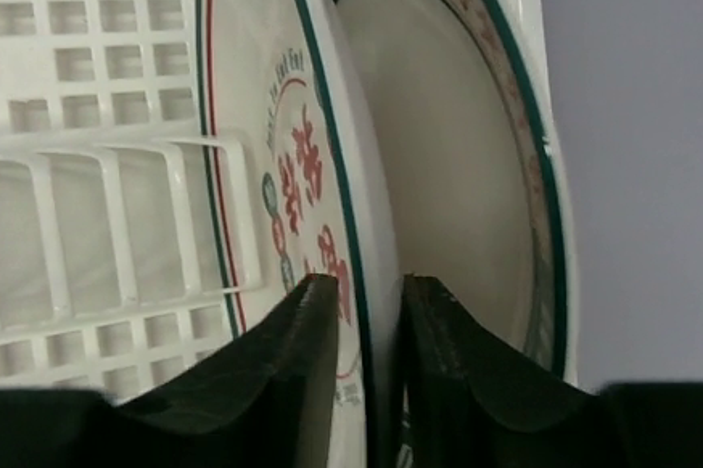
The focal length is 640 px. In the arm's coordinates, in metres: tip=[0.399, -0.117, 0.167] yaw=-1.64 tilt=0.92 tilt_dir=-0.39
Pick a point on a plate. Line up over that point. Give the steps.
Plate: at (280, 89)
Where the gripper would land: (285, 258)
Offset right in the picture ≈ -0.009 m
Offset up in the picture ≈ 0.055 m
Picture right, in the arm's axes = (cos(yaw), sin(yaw)) = (cos(-1.64), sin(-1.64)) = (-0.069, -0.998)
Picture up, in the arm's axes = (-sin(yaw), cos(yaw)) = (0.998, -0.069)
Move = offset right * picture right + offset up * picture up = -0.009 * (-0.069, -0.998) + 0.055 * (0.998, -0.069) = (0.056, 0.005) m
New position = tip + move = (0.399, -0.117) + (0.056, 0.005) = (0.455, -0.112) m
Length of the move = sqrt(0.056^2 + 0.005^2) = 0.056 m
Lined up already (within 0.02 m)? 0.056 >= 0.02, so no
